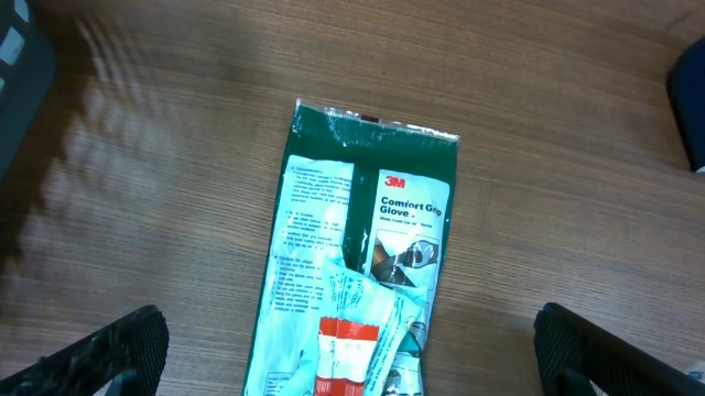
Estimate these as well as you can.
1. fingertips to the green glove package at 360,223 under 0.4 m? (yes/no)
Yes.
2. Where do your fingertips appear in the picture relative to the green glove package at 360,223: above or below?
Below.
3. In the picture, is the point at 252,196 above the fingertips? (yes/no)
Yes.
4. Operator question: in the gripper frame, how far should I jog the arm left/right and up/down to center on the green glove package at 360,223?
Right by 0.005 m / down by 0.063 m.
